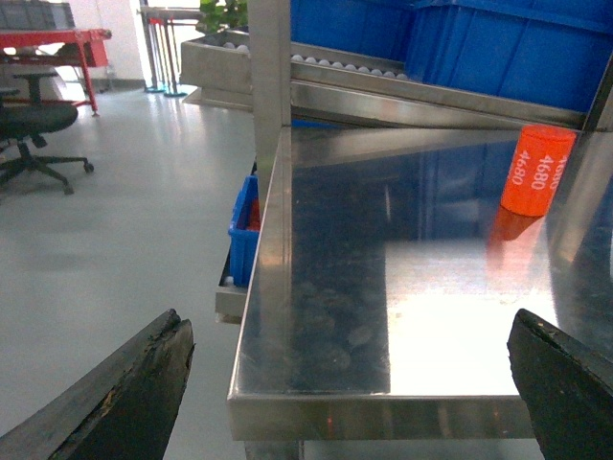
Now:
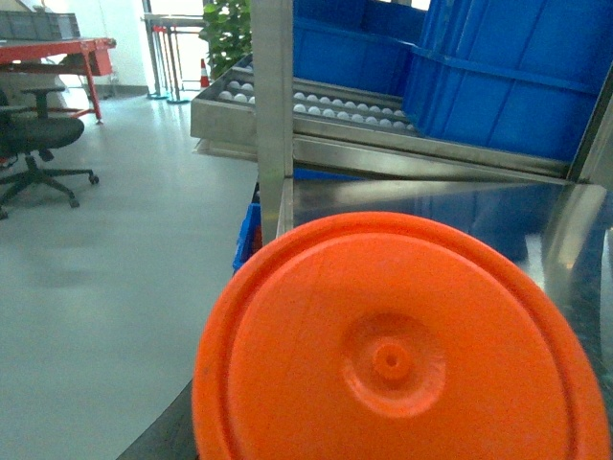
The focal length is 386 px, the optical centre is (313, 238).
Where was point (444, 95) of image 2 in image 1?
[452, 39]
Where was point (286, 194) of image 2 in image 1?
[284, 138]
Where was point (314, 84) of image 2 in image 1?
[313, 48]
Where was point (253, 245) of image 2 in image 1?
[250, 217]
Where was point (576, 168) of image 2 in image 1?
[593, 116]
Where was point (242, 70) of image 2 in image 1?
[237, 32]
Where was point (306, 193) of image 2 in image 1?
[304, 140]
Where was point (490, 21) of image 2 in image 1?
out of view
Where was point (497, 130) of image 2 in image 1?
[508, 79]
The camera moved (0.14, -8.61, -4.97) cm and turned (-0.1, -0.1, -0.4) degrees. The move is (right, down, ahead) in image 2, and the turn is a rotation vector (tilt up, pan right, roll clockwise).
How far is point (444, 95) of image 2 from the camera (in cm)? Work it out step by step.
Same point in image 1: (452, 39)
Lens distortion: small
Corrected for the turn = (452, 39) rotated by (0.1, 0.1, 0.4) degrees = (454, 39)
Disparity in y = 39 - 95 = -56 px
Pixels from centre = 39 - 238 = -199 px
Depth = (focal length * move down - pixels from centre * move ahead) / disparity = (386 * (-8.61) - (-199) * (-4.97)) / (-56) = (-3323.46 - 989.03) / (-56) = -4312.49 / (-56) = 77.0 cm
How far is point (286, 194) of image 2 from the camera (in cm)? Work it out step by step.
Same point in image 1: (284, 138)
Lens distortion: small
Corrected for the turn = (284, 138) rotated by (0.1, 0.1, 0.4) degrees = (285, 137)
Disparity in y = 137 - 194 = -57 px
Pixels from centre = 137 - 238 = -101 px
Depth = (focal length * move down - pixels from centre * move ahead) / disparity = (386 * (-8.61) - (-101) * (-4.97)) / (-57) = (-3323.46 - 501.97) / (-57) = -3825.43 / (-57) = 67.1 cm
